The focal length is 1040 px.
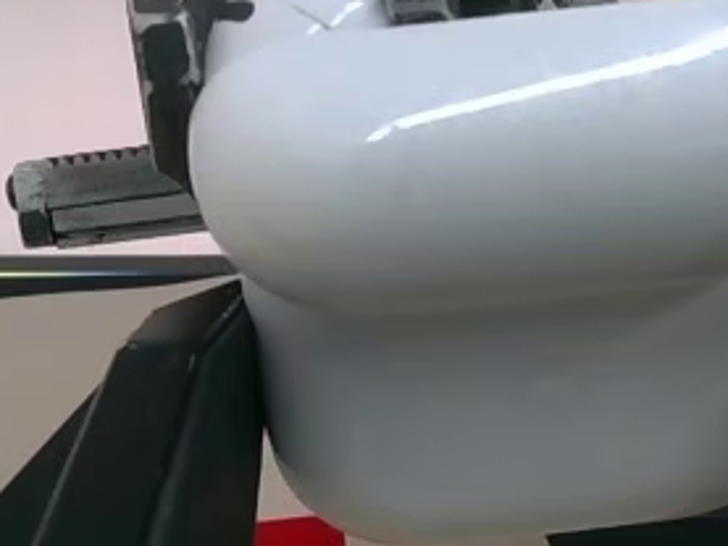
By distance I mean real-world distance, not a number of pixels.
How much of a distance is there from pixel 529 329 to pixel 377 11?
0.109 ft

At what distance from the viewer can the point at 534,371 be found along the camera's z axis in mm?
87

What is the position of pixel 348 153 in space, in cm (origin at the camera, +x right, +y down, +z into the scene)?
(-0.1, -0.8, 7.2)

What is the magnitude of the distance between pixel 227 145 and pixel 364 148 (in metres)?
0.011

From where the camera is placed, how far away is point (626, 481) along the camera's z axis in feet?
0.294

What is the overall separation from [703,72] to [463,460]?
1.56 inches

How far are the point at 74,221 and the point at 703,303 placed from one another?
0.098 metres

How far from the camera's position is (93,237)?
0.153 metres

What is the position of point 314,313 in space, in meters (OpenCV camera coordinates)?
(-0.004, 0.003, 0.085)

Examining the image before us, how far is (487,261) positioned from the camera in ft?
0.241

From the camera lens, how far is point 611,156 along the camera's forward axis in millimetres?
70

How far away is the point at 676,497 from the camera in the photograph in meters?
0.090

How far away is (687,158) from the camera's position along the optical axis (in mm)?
69

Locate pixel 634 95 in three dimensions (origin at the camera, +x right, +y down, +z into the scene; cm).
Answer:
(1.9, -1.2, 7.0)

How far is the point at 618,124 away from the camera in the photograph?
0.070 m

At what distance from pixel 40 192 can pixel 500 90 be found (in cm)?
9.8

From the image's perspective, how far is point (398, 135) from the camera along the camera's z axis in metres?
0.071

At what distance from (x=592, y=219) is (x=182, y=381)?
0.033m
